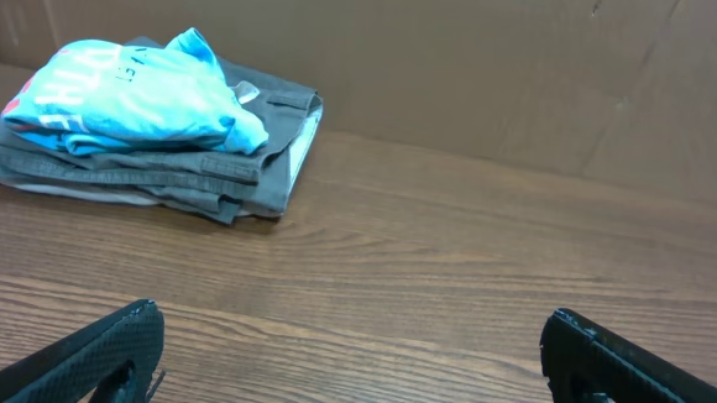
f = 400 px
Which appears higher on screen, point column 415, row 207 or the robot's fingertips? Point column 415, row 207
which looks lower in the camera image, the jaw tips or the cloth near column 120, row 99 The jaw tips
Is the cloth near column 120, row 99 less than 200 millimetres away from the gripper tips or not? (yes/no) No
